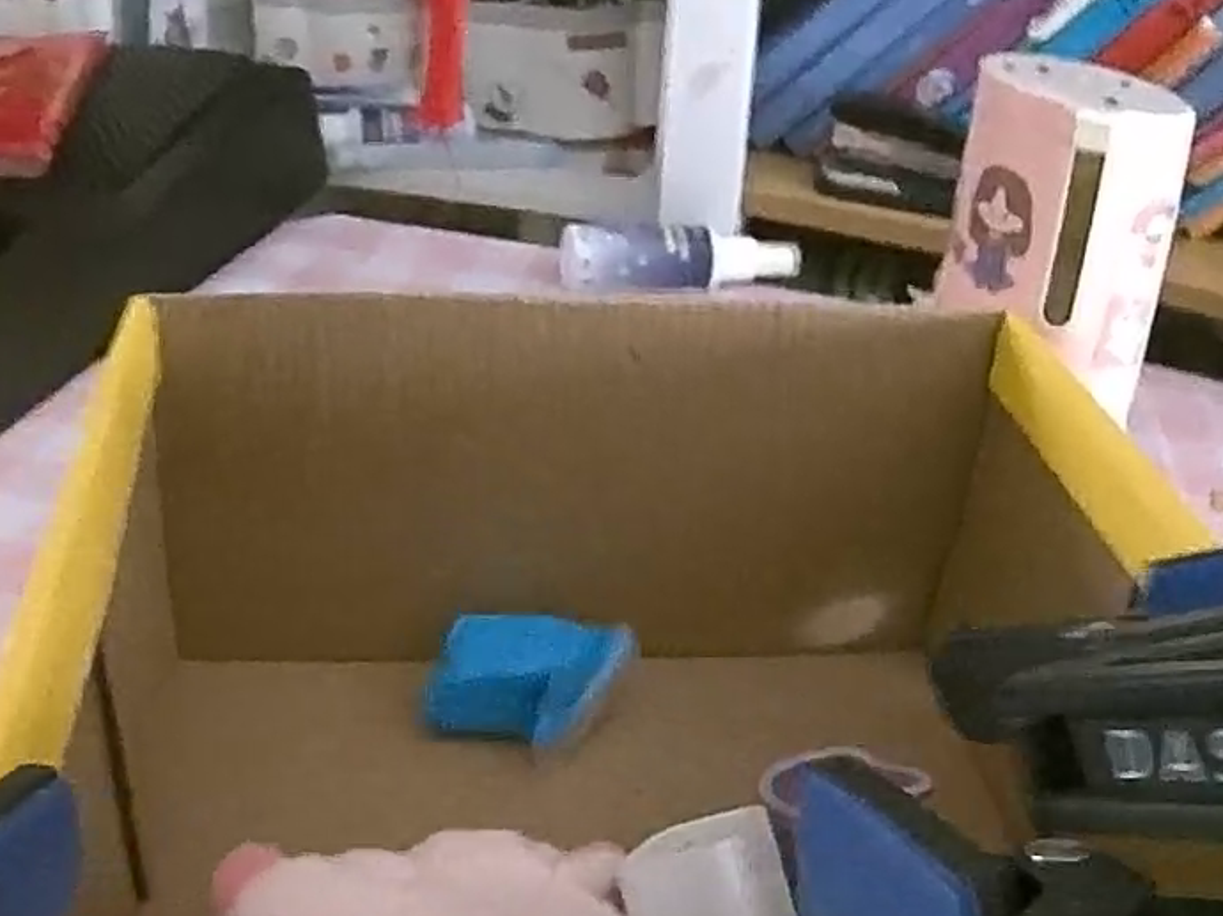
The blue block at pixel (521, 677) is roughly 4.9cm across.
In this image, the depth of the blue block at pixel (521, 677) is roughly 35.2cm.
